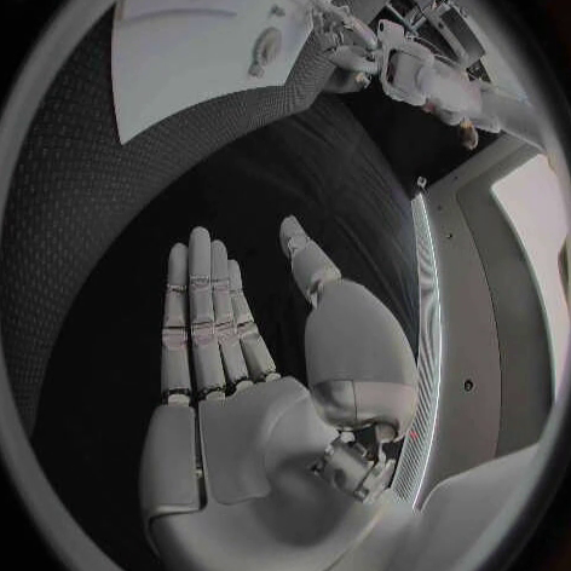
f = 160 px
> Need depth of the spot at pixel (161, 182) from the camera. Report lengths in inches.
around 8.1 in
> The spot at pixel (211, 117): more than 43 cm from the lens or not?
no
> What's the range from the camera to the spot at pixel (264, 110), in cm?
around 34.8 cm
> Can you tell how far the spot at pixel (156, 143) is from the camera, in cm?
around 14.8 cm
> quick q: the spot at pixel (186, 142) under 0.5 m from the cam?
yes
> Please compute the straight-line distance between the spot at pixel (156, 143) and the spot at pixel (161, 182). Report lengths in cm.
around 6.8 cm
